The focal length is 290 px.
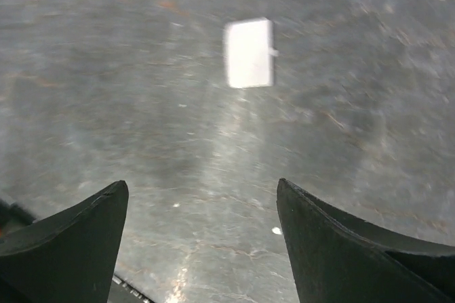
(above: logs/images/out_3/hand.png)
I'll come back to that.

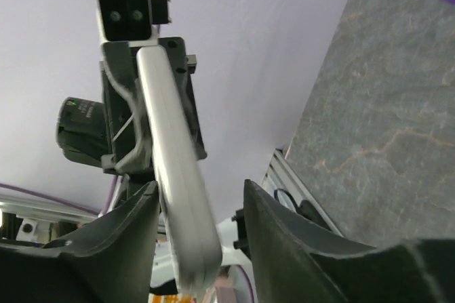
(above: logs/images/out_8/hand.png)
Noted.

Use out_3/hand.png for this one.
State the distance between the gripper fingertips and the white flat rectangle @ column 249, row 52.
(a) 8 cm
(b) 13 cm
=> (b) 13 cm
